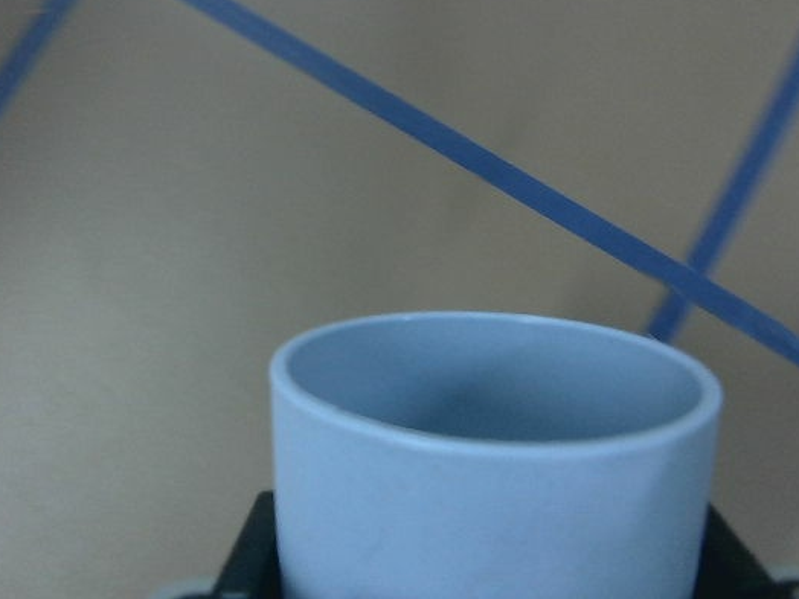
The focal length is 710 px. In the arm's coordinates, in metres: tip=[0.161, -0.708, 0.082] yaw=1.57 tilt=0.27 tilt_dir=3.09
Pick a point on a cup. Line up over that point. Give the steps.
Cup: at (484, 467)
Where the gripper would land: (473, 514)
Error right in the picture ≈ -0.002 m
Error up in the picture ≈ 0.017 m
Picture right, in the arm's axes = (cos(yaw), sin(yaw)) = (cos(1.57), sin(1.57)) = (0.001, 1.000)
Picture up, in the arm's axes = (-sin(yaw), cos(yaw)) = (-1.000, 0.001)
Move = error right × picture right + error up × picture up = -0.002 × (0.001, 1.000) + 0.017 × (-1.000, 0.001) = (-0.017, -0.002) m
New position = tip + move = (0.161, -0.708) + (-0.017, -0.002) = (0.144, -0.710) m
Distance to move = √((-0.017)² + (-0.002)²) = 0.017 m
Lined up before the move (within 0.02 m)? 0.017 < 0.02, so yes
